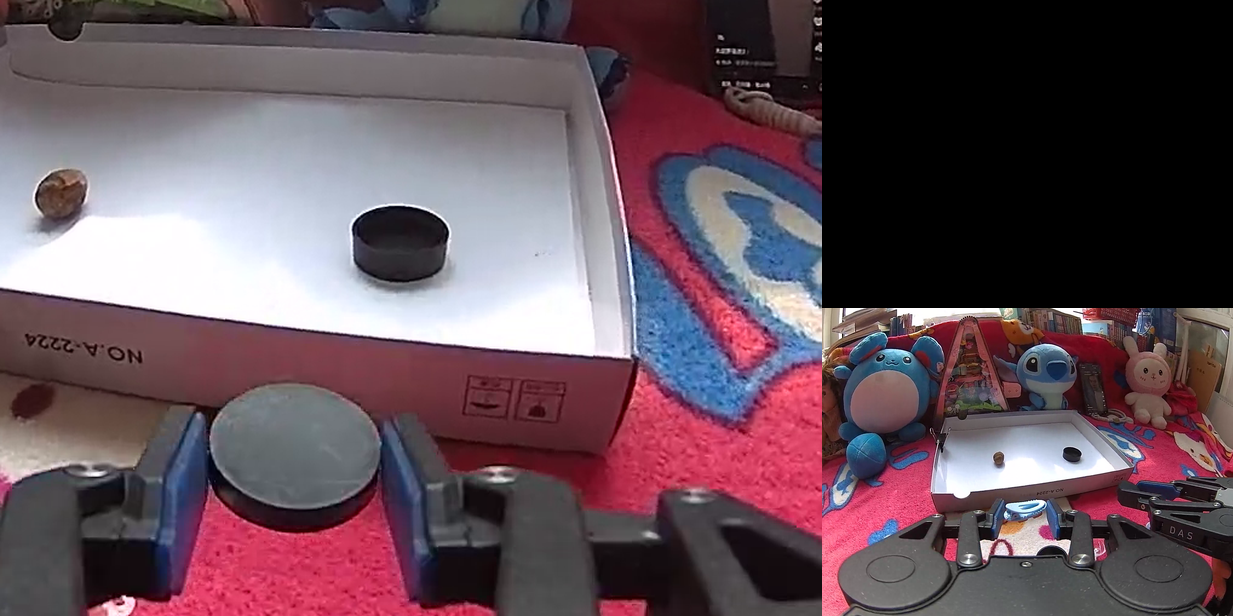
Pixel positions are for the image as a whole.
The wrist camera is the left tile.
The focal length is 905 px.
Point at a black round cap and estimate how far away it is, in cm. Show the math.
Position in the image: (401, 241)
Opposite edges: (353, 244), (447, 244)
Apparent span = 447 - 353 = 94 px
Physical span: about 3.2 cm
Distance = focal length * physical span / apparent span = 905 * 3.2 / 94 = 30.8 cm
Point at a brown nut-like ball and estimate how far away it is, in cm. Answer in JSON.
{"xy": [59, 191], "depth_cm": 33.6}
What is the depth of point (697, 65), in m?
0.46
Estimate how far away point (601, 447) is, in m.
0.23
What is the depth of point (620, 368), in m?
0.22
